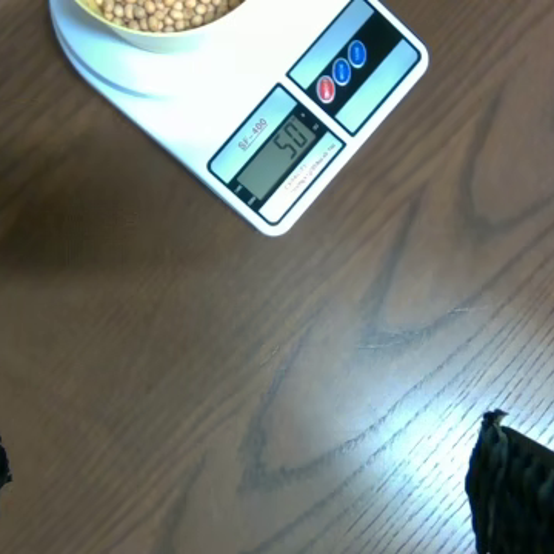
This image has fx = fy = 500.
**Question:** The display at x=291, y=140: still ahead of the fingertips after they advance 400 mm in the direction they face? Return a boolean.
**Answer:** false

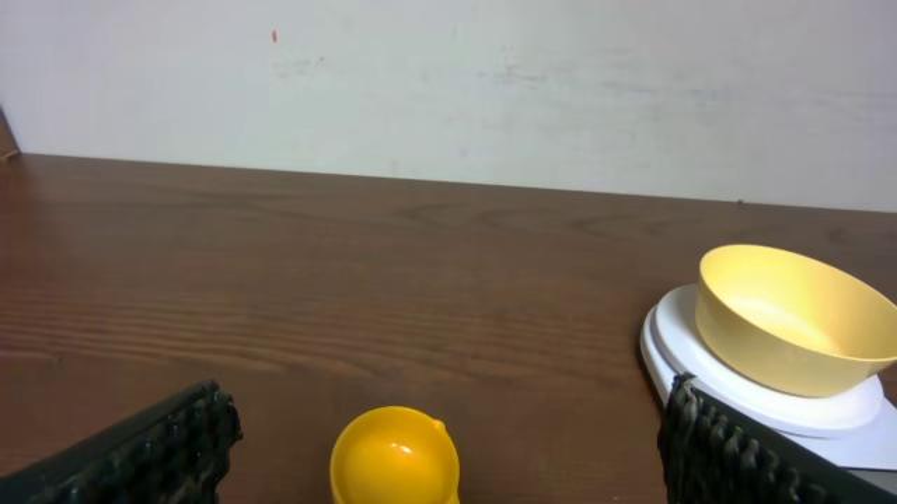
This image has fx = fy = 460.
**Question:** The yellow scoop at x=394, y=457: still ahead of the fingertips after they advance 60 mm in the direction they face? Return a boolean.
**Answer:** true

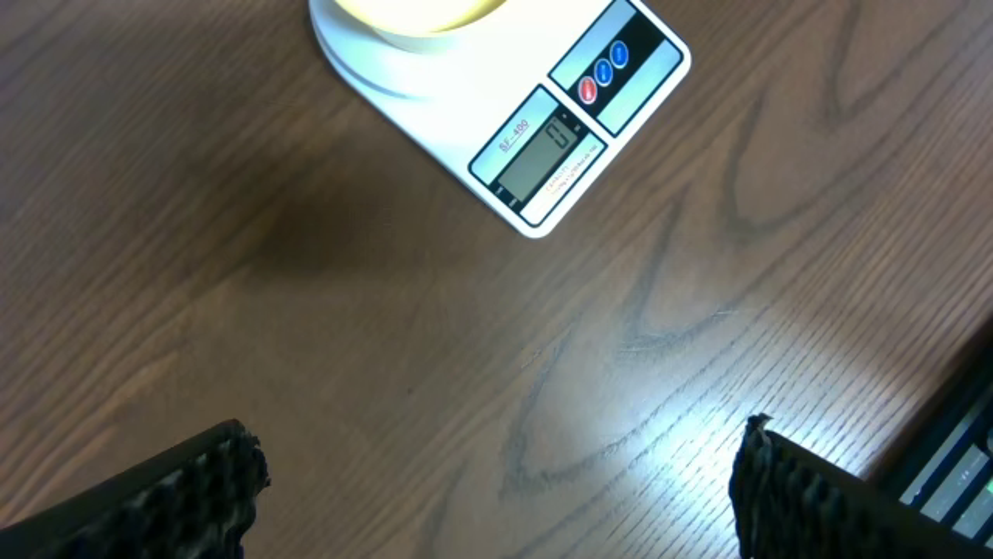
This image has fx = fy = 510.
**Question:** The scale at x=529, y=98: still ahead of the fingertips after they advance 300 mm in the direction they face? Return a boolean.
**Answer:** false

